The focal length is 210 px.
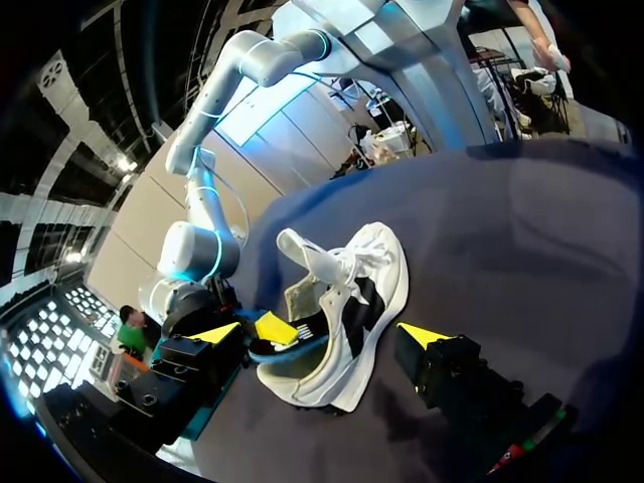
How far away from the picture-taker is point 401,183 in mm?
442

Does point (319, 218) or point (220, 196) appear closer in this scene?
point (319, 218)

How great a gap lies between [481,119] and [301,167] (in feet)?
7.040

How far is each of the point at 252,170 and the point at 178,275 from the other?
80.31 inches

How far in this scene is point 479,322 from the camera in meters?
0.178

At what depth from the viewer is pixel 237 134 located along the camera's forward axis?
1.739 meters

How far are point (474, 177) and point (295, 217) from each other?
577 mm

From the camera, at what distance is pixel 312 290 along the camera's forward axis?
0.811 feet

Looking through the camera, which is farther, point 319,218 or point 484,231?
point 319,218

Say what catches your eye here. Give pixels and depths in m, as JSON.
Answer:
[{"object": "shoe", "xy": [352, 312], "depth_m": 0.214}, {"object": "insole", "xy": [297, 349], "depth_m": 0.183}]

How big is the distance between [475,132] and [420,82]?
279 mm

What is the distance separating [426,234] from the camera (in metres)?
0.313

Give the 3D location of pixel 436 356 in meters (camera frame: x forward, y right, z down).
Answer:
(0.065, 0.044, 0.042)

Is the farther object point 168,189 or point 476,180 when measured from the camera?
point 168,189

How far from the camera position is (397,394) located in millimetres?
188

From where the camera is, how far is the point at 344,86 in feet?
7.772

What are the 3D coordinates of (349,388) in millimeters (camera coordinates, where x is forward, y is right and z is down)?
(206, 34, 165)

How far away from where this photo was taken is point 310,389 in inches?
7.10
